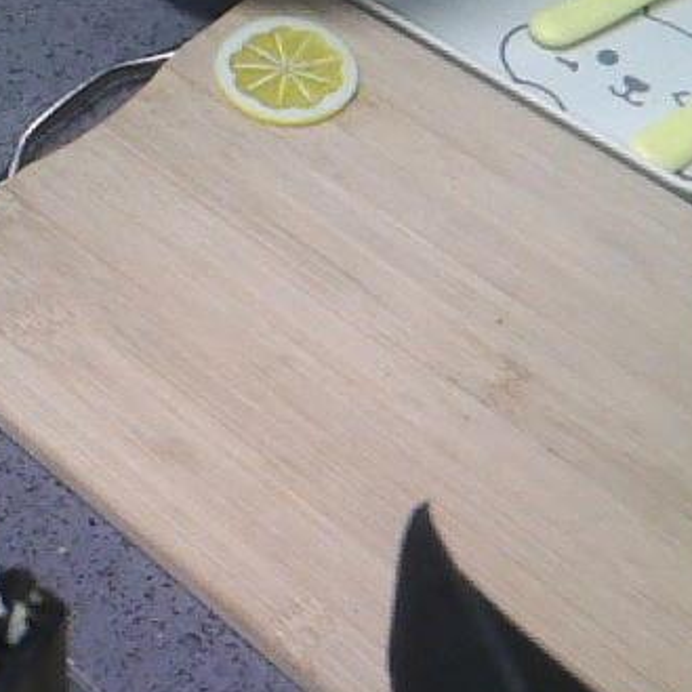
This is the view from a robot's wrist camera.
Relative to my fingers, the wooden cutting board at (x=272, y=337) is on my right.
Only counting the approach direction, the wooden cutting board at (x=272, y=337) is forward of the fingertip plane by 24 cm.
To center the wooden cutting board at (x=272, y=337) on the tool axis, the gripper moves 2 cm right and 5 cm down.
